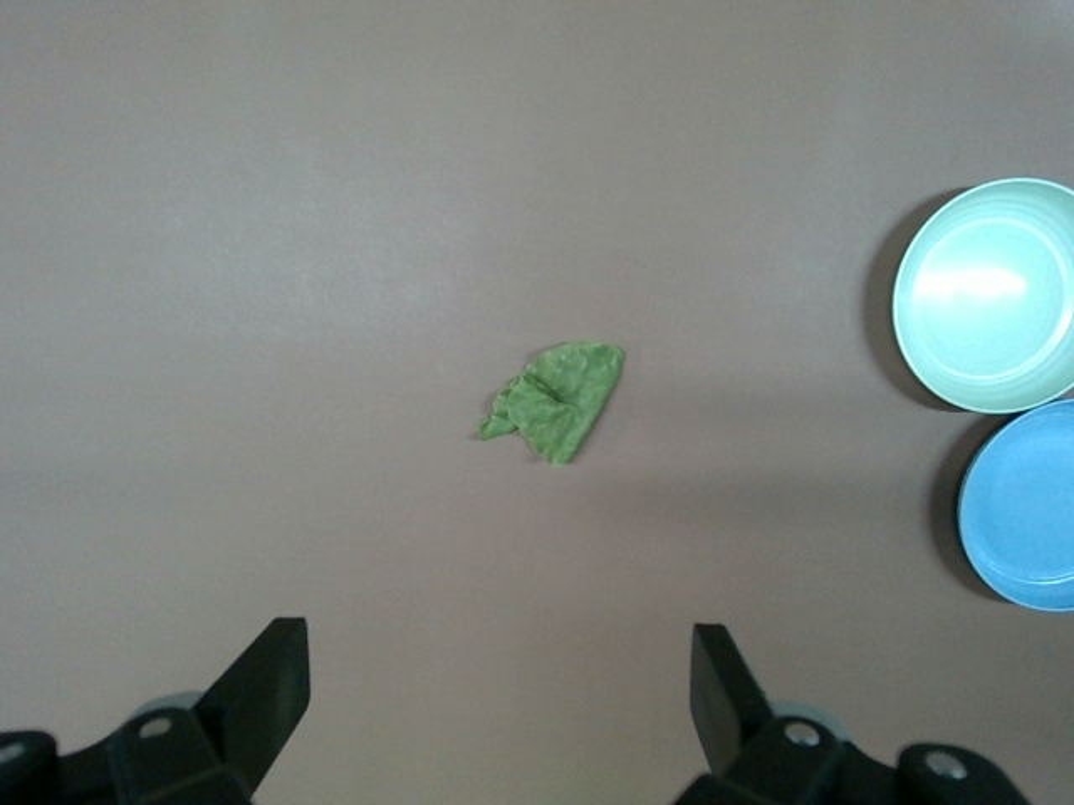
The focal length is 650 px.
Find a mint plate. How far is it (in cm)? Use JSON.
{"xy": [992, 296], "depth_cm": 56.4}
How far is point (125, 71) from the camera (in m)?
0.55
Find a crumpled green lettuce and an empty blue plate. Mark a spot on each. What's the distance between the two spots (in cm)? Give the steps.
Crumpled green lettuce: pixel (557, 399), depth ≈ 57.4 cm
Empty blue plate: pixel (1026, 502), depth ≈ 59.6 cm
Gap in the image plane ≈ 44.3 cm
Depth gap = 59.6 − 57.4 = 2.2 cm
Straight-line distance = √(gap in the image plane² + depth gap²) = √(44.3² + 2.2²) = 44.4 cm
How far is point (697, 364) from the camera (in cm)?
58.4
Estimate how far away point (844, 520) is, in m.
0.60
